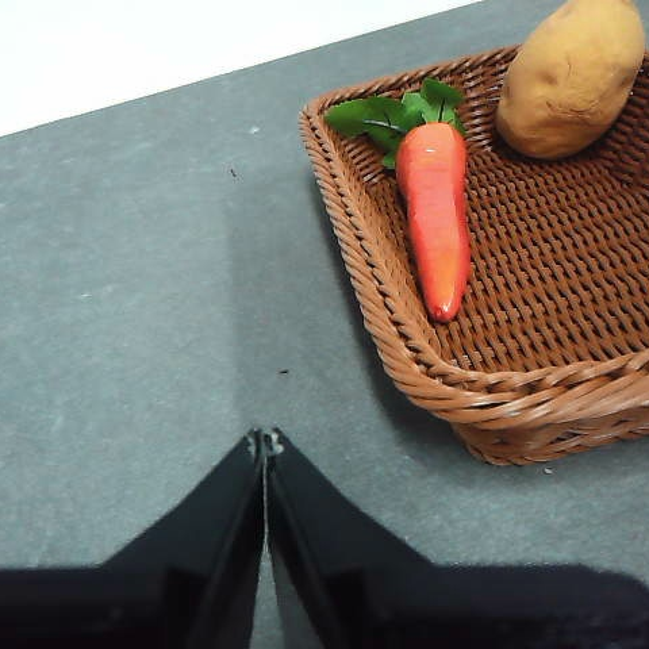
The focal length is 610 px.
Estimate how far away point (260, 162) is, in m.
0.49
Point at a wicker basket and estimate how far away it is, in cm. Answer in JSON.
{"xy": [511, 392], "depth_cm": 18.8}
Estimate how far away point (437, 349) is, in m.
0.27
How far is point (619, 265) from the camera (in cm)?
28.6
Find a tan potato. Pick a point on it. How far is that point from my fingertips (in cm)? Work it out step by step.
Where the fingertips would meet: at (269, 472), depth ≈ 12.3 cm
Tan potato: at (571, 75), depth ≈ 32.2 cm
Forward = object depth − fingertip depth = 32.2 − 12.3 = 19.9 cm
Right of the fingertips ≈ 15.9 cm
Down from the fingertips ≈ -16.0 cm
Distance = √(forward² + right² + down²) = √(19.9² + 15.9² + (-16.0)²) = 30.1 cm
